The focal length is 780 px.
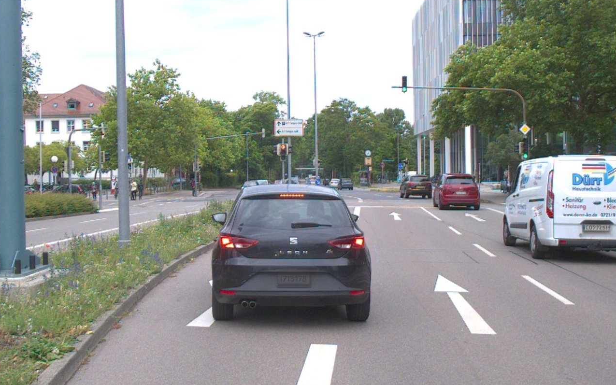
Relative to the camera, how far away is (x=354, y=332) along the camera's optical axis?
26.2ft

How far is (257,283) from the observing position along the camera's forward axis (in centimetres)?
753

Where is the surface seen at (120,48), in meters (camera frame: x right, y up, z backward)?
(-3.55, 2.59, -14.62)

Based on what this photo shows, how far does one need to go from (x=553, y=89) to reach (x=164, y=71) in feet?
147

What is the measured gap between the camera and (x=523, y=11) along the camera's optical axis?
52828 millimetres

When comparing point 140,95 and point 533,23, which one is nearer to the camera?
point 533,23

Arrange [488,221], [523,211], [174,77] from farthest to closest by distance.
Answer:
[174,77], [488,221], [523,211]

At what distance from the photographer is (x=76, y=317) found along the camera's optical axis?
24.5 ft

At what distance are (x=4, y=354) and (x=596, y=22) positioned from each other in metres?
45.9

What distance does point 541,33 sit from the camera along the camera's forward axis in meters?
45.6

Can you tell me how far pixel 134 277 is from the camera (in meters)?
10.4

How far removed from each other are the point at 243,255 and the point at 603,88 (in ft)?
136

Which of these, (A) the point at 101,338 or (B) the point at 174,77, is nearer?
(A) the point at 101,338

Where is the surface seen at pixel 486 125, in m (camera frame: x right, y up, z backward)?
(10.62, 3.79, -46.76)

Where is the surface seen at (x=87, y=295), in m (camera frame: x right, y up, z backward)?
(-2.32, -1.04, -8.16)

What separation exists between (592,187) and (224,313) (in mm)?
9174

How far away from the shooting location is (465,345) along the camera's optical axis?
24.6 ft

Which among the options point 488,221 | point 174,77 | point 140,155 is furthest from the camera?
point 174,77

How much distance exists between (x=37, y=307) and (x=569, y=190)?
1047 centimetres

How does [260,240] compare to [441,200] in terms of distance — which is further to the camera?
[441,200]

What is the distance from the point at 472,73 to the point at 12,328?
41.9m

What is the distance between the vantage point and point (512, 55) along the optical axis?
43.7 metres

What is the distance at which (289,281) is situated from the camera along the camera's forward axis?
24.7 ft
